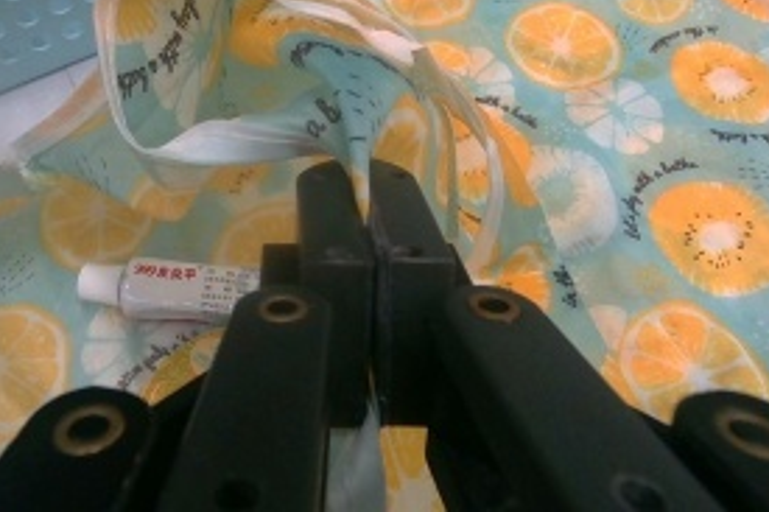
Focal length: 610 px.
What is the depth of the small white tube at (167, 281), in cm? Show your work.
True span: about 2.0 cm
Edge pixels: (164, 320), (169, 261)
Span in the image = sqrt((169 - 164)^2 + (320 - 261)^2) = 59 px
Distance from the camera = focal length * true span / span in the image = 610 * 2.0 / 59 = 20.7 cm
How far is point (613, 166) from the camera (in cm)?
24.6
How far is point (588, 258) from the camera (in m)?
0.226
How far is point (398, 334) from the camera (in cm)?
7.7
